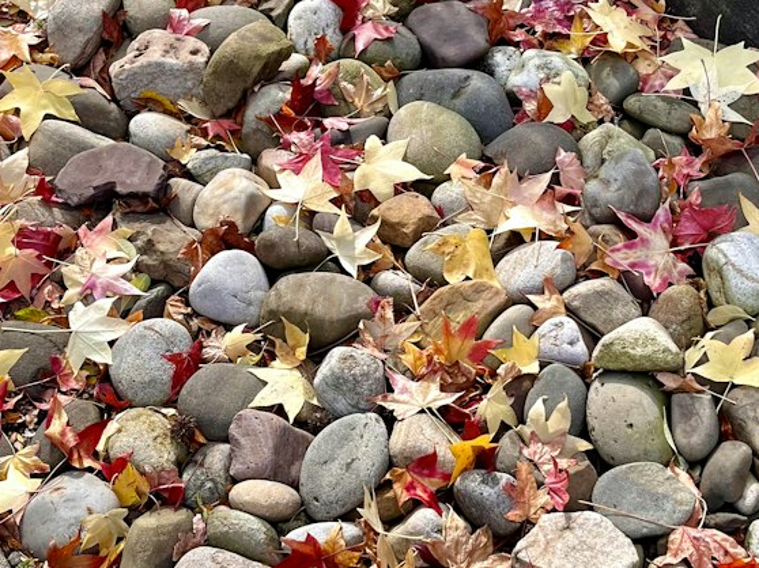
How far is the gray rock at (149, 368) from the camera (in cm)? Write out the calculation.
Edges: (156, 318), (157, 407)
Actual span ≈ 14.5 cm
Apparent span = √((157 - 156)² + (407 - 318)²) = 89 px
Focal length ≈ 1340 px
Depth = focal length · actual span / apparent span = 1340 · 14.5 / 89 = 218.3 cm
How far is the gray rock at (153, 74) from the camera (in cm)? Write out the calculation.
Edges: (109, 69), (204, 69)
Actual span ≈ 18.3 cm
Apparent span = 204 - 109 = 95 px
Depth = focal length · actual span / apparent span = 1340 · 18.3 / 95 = 258.1 cm
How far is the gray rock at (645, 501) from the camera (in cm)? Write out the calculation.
Edges: (591, 500), (699, 500)
Actual span ≈ 15.8 cm
Apparent span = 699 - 591 = 108 px
Depth = focal length · actual span / apparent span = 1340 · 15.8 / 108 = 196.0 cm
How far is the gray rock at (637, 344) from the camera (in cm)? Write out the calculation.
Edges: (592, 352), (683, 352)
Actual span ≈ 14.4 cm
Apparent span = 683 - 592 = 91 px
Depth = focal length · actual span / apparent span = 1340 · 14.4 / 91 = 212.0 cm
